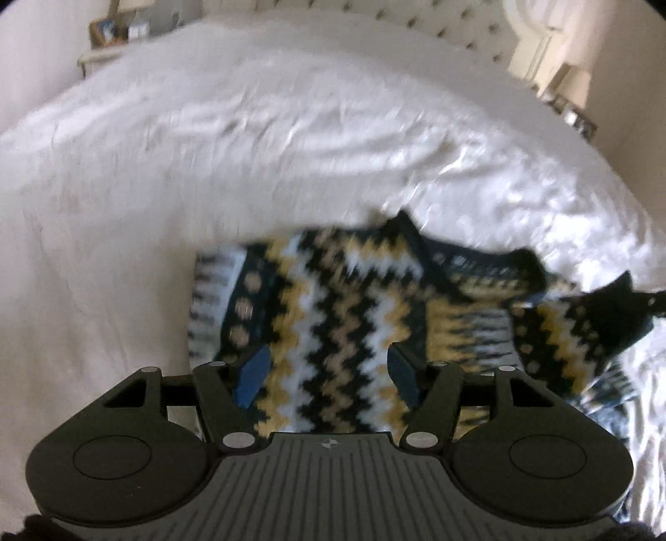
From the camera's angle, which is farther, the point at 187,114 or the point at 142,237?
the point at 187,114

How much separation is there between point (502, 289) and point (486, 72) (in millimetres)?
1253

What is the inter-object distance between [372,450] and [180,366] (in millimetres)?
160

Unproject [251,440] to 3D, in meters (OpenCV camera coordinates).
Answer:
(-0.017, 0.036, 0.060)

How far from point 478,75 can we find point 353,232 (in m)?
1.16

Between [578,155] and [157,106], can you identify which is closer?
[157,106]

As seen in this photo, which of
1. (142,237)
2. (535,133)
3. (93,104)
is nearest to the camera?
(142,237)

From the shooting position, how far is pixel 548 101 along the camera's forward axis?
1.33 m

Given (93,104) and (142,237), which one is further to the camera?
(93,104)

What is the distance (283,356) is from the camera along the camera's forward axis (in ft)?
0.63

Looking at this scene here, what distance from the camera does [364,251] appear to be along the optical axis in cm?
26.4

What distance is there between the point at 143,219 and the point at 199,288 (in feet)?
0.34

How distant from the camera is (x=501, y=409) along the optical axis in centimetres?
6.7

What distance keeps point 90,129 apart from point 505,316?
576 millimetres

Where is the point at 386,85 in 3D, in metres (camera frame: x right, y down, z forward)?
(0.130, -0.446, 0.611)

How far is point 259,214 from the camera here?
27.1 centimetres

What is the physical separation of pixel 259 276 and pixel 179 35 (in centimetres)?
102.1

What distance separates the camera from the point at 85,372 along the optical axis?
15.4 cm

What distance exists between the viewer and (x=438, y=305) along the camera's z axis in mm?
237

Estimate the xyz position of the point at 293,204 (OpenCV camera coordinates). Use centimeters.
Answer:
(-3.5, -7.1, 28.8)

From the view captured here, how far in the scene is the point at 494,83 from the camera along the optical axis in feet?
3.06

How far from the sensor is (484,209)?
0.36 meters

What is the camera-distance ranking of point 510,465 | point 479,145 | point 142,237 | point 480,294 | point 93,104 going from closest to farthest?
1. point 510,465
2. point 142,237
3. point 480,294
4. point 93,104
5. point 479,145
